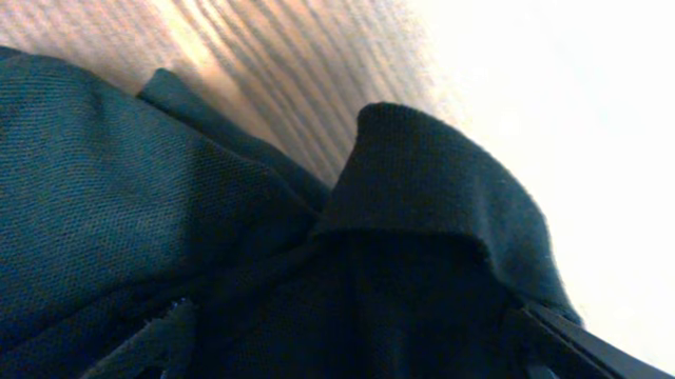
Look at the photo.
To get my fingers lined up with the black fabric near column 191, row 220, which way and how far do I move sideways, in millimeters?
Left 43 mm.
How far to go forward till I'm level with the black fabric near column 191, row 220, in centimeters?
~1.6 cm.
